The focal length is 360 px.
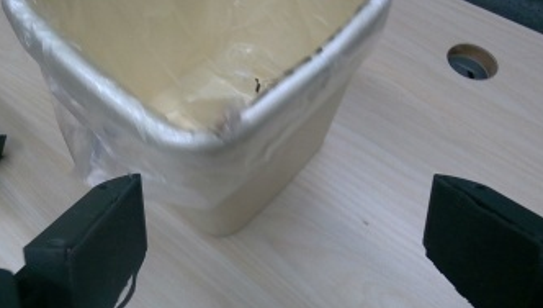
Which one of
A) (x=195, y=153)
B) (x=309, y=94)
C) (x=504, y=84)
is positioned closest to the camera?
(x=195, y=153)

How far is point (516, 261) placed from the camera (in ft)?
0.224

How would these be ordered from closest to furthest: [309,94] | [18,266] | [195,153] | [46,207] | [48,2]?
1. [195,153]
2. [309,94]
3. [48,2]
4. [18,266]
5. [46,207]

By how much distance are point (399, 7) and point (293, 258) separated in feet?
1.002

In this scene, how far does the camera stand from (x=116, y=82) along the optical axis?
148 millimetres

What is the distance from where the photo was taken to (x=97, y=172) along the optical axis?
0.176 meters

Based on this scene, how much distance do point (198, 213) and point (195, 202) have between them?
6.0 cm

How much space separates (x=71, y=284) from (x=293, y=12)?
24.3 cm

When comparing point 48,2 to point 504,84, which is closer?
point 48,2

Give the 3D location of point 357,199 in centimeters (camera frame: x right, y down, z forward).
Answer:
(6.8, 3.6, 28.8)

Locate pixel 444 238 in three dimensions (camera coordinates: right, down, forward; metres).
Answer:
(0.041, 0.020, 0.087)

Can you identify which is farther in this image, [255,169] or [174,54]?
[174,54]

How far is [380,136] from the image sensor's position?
320mm

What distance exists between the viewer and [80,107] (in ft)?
0.543

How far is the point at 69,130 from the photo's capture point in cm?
18.6

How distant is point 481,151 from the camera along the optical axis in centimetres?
31.7

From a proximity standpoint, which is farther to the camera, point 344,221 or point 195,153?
point 344,221

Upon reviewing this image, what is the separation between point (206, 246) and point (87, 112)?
13.8 cm

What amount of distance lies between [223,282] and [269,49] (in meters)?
0.191

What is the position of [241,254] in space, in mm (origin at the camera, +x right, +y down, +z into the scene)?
(-23, 75, 261)

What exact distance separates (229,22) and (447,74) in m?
0.218

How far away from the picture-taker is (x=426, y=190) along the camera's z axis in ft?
0.969

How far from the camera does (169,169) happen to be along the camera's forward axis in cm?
15.1
